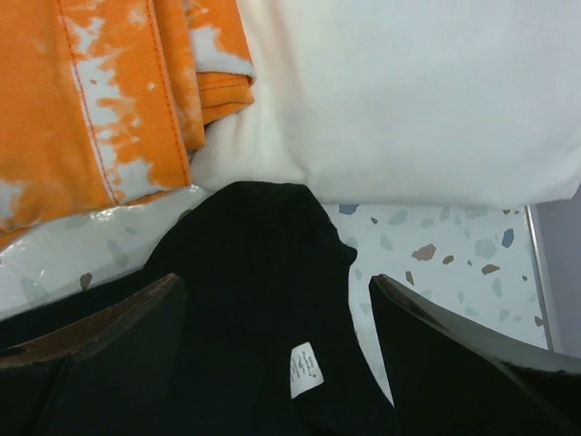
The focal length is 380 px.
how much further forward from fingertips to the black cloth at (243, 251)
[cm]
around 6.4 cm

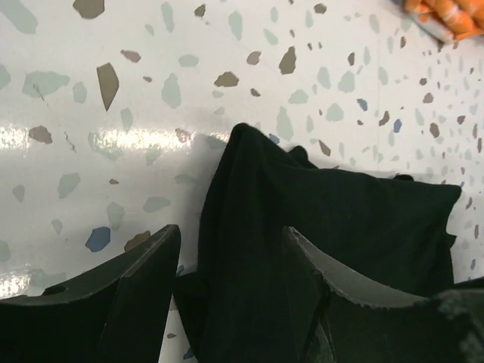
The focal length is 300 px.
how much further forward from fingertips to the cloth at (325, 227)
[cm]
around 5.2 cm

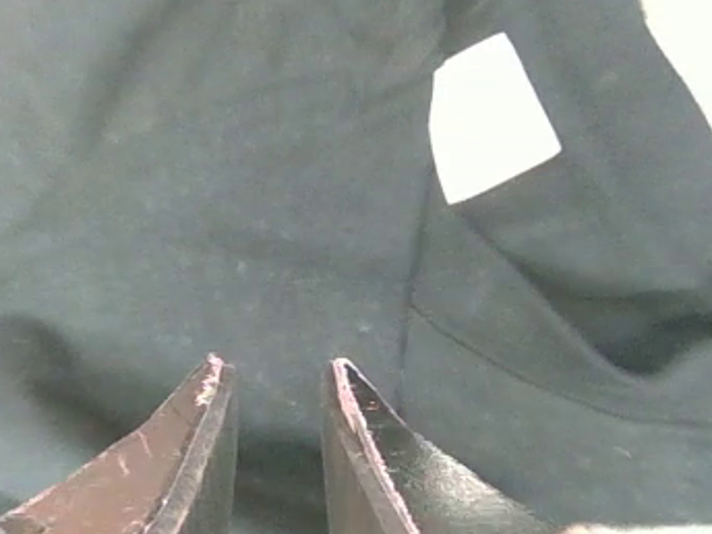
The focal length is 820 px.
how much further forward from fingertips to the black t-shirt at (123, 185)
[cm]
around 7.2 cm

